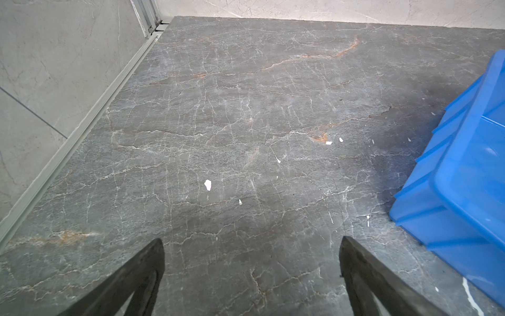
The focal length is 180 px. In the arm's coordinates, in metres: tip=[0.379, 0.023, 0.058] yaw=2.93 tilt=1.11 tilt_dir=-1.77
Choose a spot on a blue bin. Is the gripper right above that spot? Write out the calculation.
Blue bin: pixel (448, 207)
Where the gripper would land: (251, 266)
Error right in the image ≈ 0.108 m
Error up in the image ≈ 0.019 m
Image right, in the arm's axes = (cos(yaw), sin(yaw)) = (cos(2.93), sin(2.93)) = (-0.978, 0.210)
Image up, in the arm's axes = (-sin(yaw), cos(yaw)) = (-0.210, -0.978)
Move = error right × image right + error up × image up = 0.108 × (-0.978, 0.210) + 0.019 × (-0.210, -0.978) = (-0.110, 0.004) m
Target = tip + move = (0.379, 0.023) + (-0.110, 0.004) = (0.269, 0.027) m
Distance to move = √((-0.110)² + 0.004²) = 0.110 m
Lined up (within 0.02 m)? 0.110 ≥ 0.02, so no
